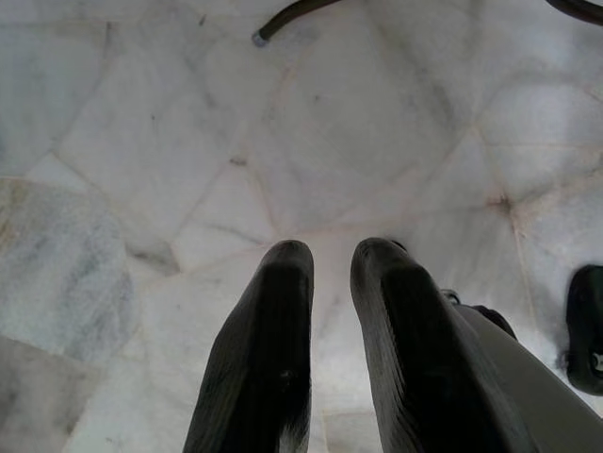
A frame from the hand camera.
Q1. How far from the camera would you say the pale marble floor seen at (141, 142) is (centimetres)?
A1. The camera is 77 centimetres from the pale marble floor seen at (141, 142).

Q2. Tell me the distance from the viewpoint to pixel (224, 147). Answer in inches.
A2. About 29 inches.

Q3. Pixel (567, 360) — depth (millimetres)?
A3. 619 millimetres from the camera.

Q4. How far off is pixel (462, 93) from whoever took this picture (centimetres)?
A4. The camera is 66 centimetres from pixel (462, 93).

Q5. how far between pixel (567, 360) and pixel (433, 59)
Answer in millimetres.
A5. About 558 millimetres.

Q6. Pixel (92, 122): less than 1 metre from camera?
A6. Yep

